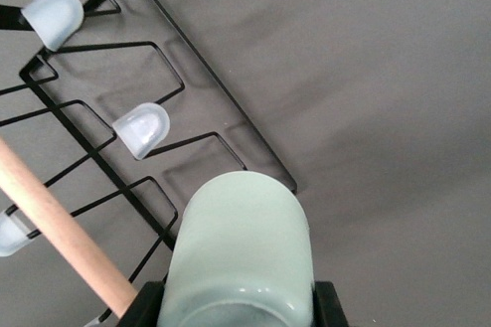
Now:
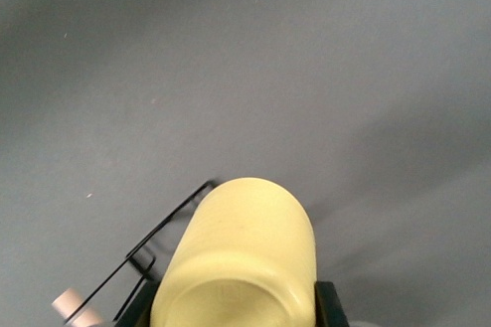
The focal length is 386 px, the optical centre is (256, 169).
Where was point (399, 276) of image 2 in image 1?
[368, 110]
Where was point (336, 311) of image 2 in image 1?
on the gripper
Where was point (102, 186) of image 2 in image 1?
out of view
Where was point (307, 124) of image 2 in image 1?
out of view
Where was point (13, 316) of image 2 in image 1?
out of view
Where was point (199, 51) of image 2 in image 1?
out of view
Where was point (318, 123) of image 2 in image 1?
out of view
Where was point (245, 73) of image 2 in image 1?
out of view
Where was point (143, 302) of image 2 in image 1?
on the gripper
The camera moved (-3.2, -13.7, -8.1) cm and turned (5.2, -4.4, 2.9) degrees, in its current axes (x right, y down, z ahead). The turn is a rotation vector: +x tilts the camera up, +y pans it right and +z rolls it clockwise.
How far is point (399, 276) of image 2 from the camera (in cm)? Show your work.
In image 1: (368, 110)
Lens distortion: small
Corrected for the turn = (368, 110) rotated by (-5.2, 4.4, -2.9) degrees = (397, 138)
Disparity in y = 138 - 276 = -138 px
Pixels from centre = 138 - 169 = -31 px
Depth = (focal length · move down - pixels from centre · move ahead) / disparity = (386 · (-13.7) - (-31) · (-8.1)) / (-138) = (-5288.2 - 251.1) / (-138) = -5539.3 / (-138) = 40.1 cm
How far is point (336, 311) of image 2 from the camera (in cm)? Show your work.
In image 1: it moves with the camera, so can't triangulate
Estimated depth ≈ 13.0 cm
